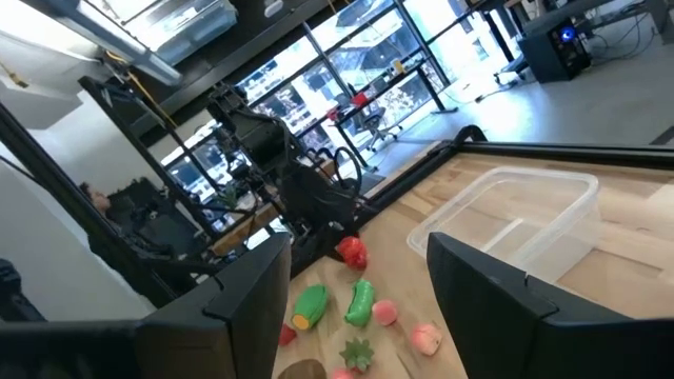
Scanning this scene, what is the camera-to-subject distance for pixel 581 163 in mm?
467

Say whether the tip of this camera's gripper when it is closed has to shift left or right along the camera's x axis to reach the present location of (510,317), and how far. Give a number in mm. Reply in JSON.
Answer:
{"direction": "right", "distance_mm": 24}

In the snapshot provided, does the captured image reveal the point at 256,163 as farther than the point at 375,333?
Yes

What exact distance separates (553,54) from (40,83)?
453.0cm

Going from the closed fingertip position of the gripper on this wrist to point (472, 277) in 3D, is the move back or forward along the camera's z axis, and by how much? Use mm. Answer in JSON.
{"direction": "back", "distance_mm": 29}

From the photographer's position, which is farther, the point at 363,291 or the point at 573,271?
the point at 363,291

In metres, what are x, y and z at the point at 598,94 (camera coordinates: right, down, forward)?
(1.885, -0.668, 2.425)

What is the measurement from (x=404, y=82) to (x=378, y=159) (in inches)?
37.28

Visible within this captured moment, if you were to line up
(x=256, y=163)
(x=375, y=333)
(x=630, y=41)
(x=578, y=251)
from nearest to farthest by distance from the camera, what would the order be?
(x=578, y=251), (x=375, y=333), (x=256, y=163), (x=630, y=41)

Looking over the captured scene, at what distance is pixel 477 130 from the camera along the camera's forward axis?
2.489 feet

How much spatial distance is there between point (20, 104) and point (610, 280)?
13.206 ft

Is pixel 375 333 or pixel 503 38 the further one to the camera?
pixel 503 38

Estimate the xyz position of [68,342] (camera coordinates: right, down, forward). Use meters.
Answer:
(-0.027, 0.016, 0.034)

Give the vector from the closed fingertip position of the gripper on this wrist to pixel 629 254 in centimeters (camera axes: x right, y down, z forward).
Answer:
(25.9, 4.2, 20.1)

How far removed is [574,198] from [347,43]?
12.998 ft

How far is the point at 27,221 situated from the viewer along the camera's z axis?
2.978m

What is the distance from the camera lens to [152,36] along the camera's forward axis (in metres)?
3.375

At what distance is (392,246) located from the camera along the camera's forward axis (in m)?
0.605

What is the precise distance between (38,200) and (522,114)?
14.133 ft

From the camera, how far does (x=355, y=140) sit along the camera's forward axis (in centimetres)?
404.9

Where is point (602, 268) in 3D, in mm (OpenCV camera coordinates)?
(248, 75, 314)

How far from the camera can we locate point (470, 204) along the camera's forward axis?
460mm

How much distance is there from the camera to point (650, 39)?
105.04 inches

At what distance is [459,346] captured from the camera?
0.287 ft

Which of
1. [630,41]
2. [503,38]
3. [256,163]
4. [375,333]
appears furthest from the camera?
[503,38]

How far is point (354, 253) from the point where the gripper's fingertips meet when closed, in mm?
509

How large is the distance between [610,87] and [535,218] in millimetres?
2704
